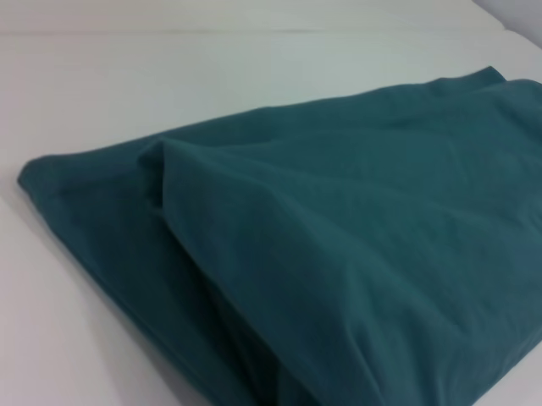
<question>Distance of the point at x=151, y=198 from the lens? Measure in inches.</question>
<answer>Approximately 10.7 in.</answer>
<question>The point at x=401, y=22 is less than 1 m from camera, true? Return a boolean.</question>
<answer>True</answer>
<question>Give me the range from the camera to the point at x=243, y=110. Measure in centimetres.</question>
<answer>Approximately 37.0 cm.</answer>
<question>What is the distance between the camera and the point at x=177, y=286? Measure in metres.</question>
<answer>Approximately 0.239 m.</answer>
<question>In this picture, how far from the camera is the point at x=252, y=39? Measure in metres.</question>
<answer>Approximately 0.457 m.</answer>
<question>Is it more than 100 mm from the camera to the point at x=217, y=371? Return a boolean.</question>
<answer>True</answer>
